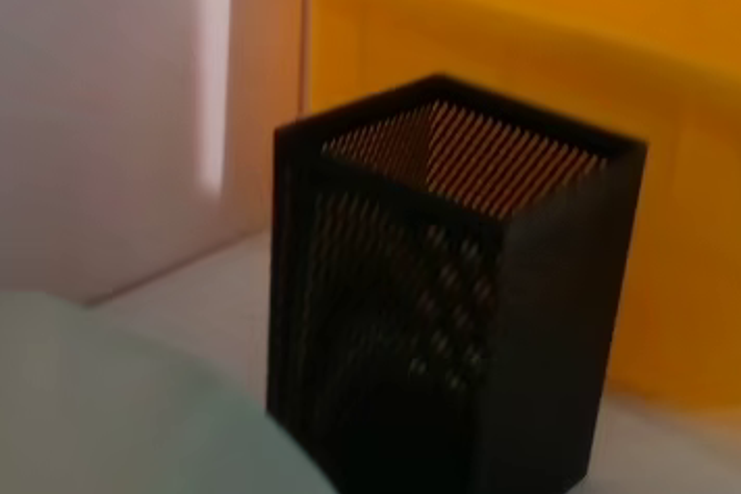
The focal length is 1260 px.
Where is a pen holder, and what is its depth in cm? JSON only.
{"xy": [452, 328], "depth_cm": 31.0}
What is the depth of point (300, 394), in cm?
34.6
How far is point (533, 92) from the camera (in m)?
0.408
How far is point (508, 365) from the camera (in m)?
0.316
